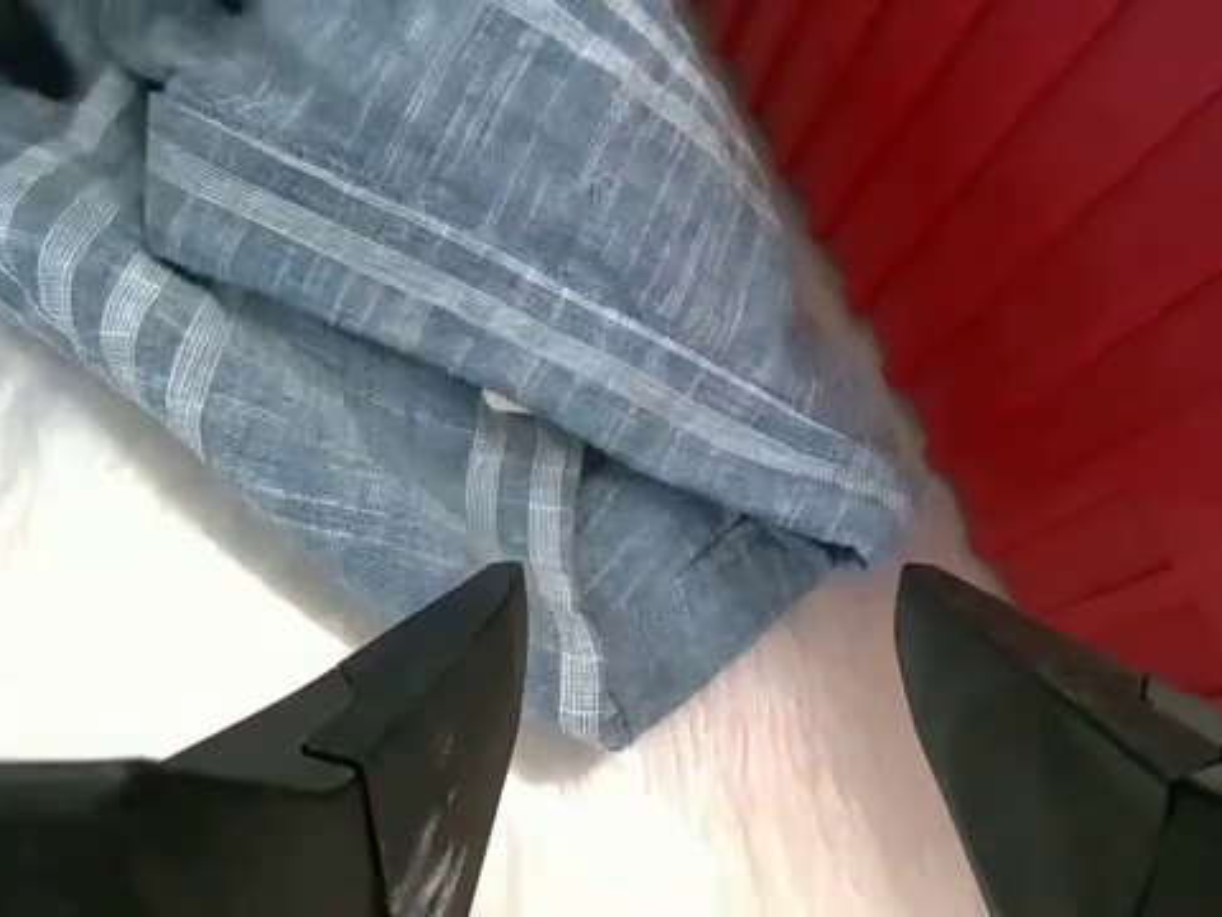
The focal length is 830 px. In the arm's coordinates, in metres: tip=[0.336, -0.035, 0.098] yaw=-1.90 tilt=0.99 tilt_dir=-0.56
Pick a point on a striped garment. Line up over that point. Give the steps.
Striped garment: at (383, 227)
Where the gripper would land: (536, 769)
Error right in the image ≈ -0.056 m
Error up in the image ≈ 0.106 m
Image right, in the arm's axes = (cos(yaw), sin(yaw)) = (cos(-1.90), sin(-1.90)) = (-0.323, -0.946)
Image up, in the arm's axes = (-sin(yaw), cos(yaw)) = (0.946, -0.323)
Move = error right * image right + error up * image up = -0.056 * (-0.323, -0.946) + 0.106 * (0.946, -0.323) = (0.118, 0.019) m
Goal = tip + move = (0.336, -0.035) + (0.118, 0.019) = (0.454, -0.016) m
Length of the move = sqrt(0.118^2 + 0.019^2) = 0.120 m
Already lined up (within 0.02 m)? 0.120 >= 0.02, so no
